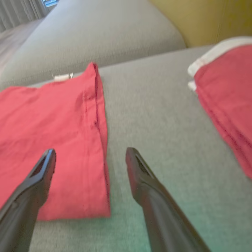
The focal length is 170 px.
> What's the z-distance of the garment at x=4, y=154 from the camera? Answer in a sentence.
The garment at x=4, y=154 has a depth from the camera of 15.8 cm.
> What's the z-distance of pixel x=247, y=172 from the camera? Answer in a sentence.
Pixel x=247, y=172 has a depth from the camera of 13.9 cm.
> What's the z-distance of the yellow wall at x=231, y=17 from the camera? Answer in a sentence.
The yellow wall at x=231, y=17 has a depth from the camera of 39.1 cm.
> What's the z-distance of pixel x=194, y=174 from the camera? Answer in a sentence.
Pixel x=194, y=174 has a depth from the camera of 14.1 cm.
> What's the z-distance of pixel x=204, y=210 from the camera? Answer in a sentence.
Pixel x=204, y=210 has a depth from the camera of 12.3 cm.
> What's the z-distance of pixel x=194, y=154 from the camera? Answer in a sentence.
Pixel x=194, y=154 has a depth from the camera of 15.4 cm.
